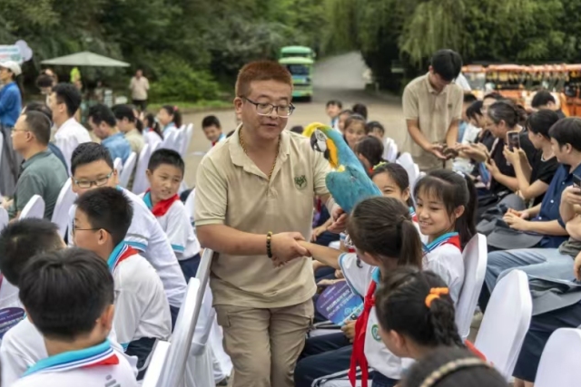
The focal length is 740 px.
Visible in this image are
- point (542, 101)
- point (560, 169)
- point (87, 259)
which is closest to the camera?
point (87, 259)

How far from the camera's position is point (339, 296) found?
3.07 m

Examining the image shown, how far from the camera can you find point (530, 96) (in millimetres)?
13062

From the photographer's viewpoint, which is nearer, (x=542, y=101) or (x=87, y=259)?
(x=87, y=259)

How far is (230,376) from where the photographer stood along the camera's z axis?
3928 millimetres

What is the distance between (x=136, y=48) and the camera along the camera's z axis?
26984mm

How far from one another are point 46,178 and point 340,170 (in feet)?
7.79

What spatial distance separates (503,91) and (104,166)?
12.3 m

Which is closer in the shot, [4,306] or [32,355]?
[32,355]

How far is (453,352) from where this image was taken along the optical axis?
1.44m

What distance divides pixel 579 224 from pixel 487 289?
59 cm

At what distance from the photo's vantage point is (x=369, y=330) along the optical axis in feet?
8.12

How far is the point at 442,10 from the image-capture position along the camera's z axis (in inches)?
947

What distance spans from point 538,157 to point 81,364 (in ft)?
12.6

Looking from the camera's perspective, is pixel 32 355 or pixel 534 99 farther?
pixel 534 99

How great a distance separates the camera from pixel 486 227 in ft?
15.8

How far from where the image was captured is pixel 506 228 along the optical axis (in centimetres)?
449

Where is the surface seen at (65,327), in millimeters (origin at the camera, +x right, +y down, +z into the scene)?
(-579, 346, 1914)

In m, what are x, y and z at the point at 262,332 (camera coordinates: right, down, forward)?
(-0.11, 0.53, 2.86)

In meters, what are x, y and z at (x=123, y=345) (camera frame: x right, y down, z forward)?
(-0.62, 0.56, 2.74)

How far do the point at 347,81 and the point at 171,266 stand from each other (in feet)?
105

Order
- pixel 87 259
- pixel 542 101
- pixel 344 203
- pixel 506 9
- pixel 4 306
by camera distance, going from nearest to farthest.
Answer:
pixel 87 259
pixel 344 203
pixel 4 306
pixel 542 101
pixel 506 9

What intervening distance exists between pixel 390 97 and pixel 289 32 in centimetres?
616
